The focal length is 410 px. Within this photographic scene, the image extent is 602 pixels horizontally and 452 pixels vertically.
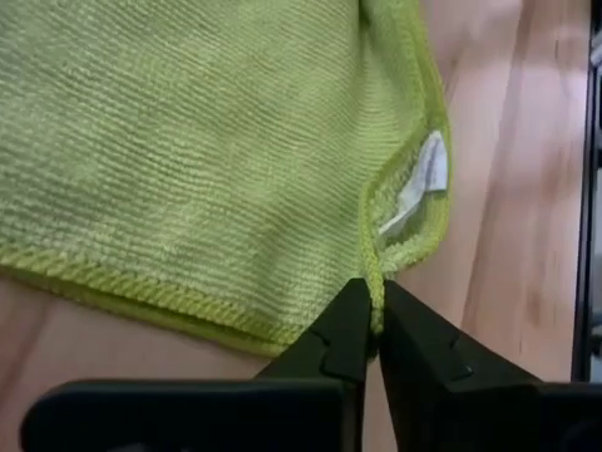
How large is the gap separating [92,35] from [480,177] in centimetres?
15.4

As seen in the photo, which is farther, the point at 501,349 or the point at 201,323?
the point at 501,349

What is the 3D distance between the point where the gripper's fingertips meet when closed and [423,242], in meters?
0.02

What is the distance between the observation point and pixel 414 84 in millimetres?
140

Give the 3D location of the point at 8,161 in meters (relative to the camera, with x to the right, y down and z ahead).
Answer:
(-0.057, -0.013, 0.085)

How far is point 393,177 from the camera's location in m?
0.13

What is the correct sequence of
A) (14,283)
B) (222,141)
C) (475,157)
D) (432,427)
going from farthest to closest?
(475,157)
(222,141)
(14,283)
(432,427)

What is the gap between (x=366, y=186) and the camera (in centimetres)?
12.4

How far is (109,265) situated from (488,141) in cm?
17.0

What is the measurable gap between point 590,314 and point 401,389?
207mm

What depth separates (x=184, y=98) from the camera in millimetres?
107

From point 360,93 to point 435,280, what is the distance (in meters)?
0.07

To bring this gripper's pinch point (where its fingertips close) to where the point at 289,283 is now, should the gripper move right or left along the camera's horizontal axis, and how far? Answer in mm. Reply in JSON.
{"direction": "left", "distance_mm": 24}

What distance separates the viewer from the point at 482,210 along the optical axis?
0.573ft

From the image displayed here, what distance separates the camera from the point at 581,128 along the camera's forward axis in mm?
263

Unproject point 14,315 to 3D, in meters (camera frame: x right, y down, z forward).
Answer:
(-0.053, 0.017, 0.081)

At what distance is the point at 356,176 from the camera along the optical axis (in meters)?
0.13

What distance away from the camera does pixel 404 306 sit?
0.09 meters

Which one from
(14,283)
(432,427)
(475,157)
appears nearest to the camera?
(432,427)

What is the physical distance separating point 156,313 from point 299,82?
7.9 centimetres

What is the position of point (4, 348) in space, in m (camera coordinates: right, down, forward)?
(-0.054, 0.022, 0.079)

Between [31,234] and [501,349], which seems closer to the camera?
[31,234]

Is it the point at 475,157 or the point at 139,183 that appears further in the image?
the point at 475,157

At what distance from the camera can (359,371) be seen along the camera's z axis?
0.06m

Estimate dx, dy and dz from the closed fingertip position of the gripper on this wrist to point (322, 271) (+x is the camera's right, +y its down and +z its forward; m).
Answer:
(-0.015, -0.007, 0.007)

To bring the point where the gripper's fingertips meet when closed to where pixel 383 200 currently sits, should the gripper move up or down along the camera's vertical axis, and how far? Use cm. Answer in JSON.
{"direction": "up", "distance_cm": 2.8}

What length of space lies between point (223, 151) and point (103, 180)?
3.0 cm
